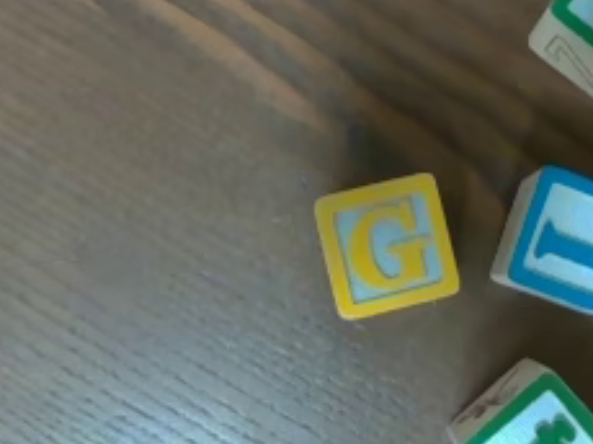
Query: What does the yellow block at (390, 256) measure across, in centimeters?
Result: approx. 3.0 centimeters
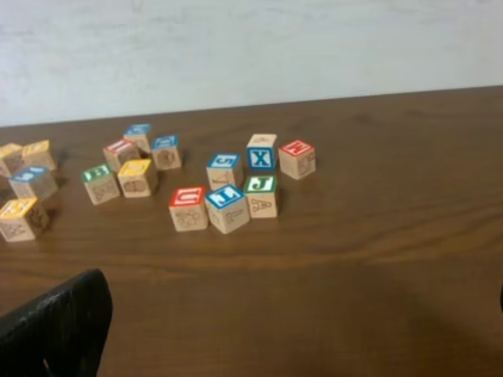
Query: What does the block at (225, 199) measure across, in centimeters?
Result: approx. 4.1 centimeters
